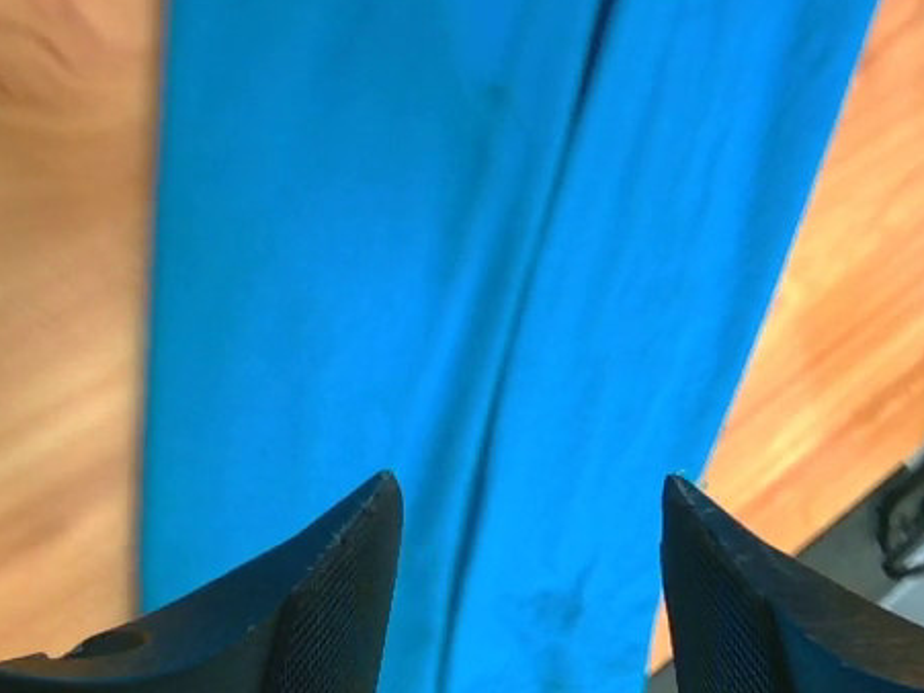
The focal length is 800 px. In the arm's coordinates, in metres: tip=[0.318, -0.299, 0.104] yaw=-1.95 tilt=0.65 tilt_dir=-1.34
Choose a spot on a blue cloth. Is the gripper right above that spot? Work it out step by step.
Blue cloth: at (494, 136)
Going straight down, the gripper lands at: (348, 320)
Gap right in the picture ≈ 0.044 m
Gap up in the picture ≈ 0.046 m
Picture right, in the arm's axes = (cos(yaw), sin(yaw)) = (cos(-1.95), sin(-1.95)) = (-0.370, -0.929)
Picture up, in the arm's axes = (-sin(yaw), cos(yaw)) = (0.929, -0.370)
Move = gap right * picture right + gap up * picture up = 0.044 * (-0.370, -0.929) + 0.046 * (0.929, -0.370) = (0.026, -0.058) m
New position = tip + move = (0.318, -0.299) + (0.026, -0.058) = (0.344, -0.357) m
Distance to move = sqrt(0.026^2 + (-0.058)^2) = 0.064 m
Lined up (within 0.02 m)? 0.064 >= 0.02, so no
